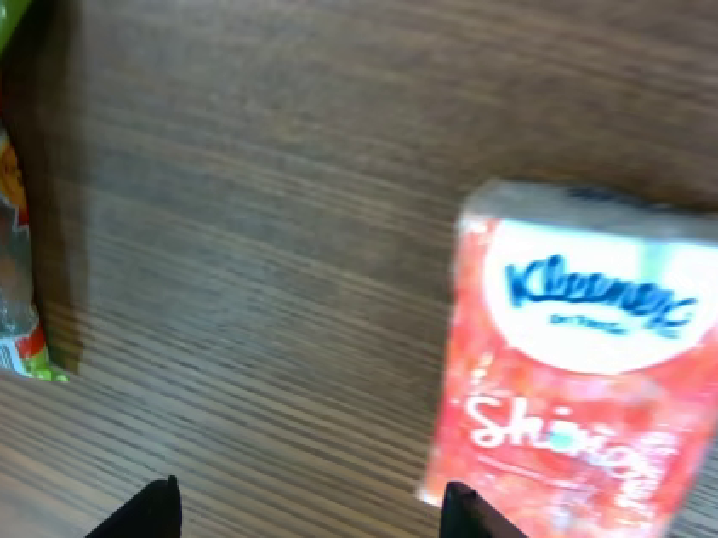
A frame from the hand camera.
Q: Give me the in-plane correction for aiming the gripper at the red packet seen at (623, 295). [m]
A: right 0.052 / up 0.035
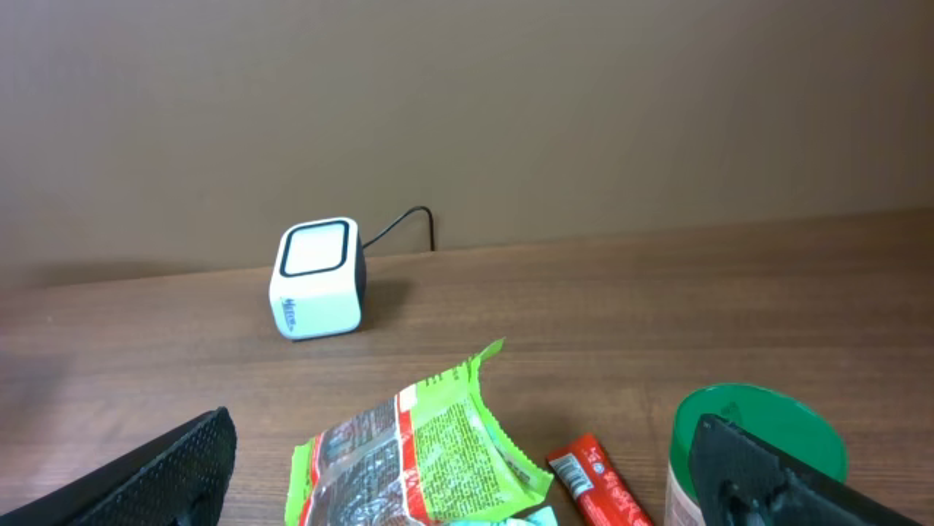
Q: Give me the in-plane correction for aiming the gripper at the red packet. [m]
A: right 0.077 / down 0.161
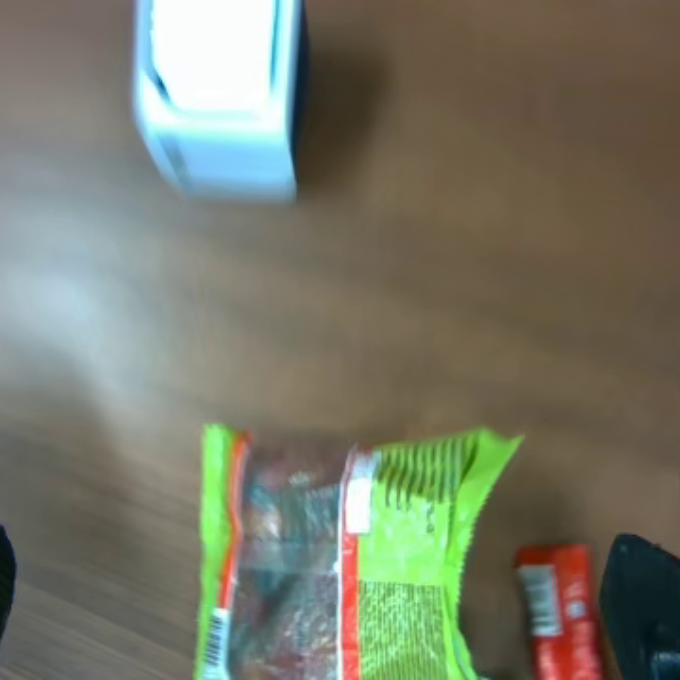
Q: Give me the in-plane correction for aiming the gripper at the red packet. [m]
A: right 0.123 / down 0.165
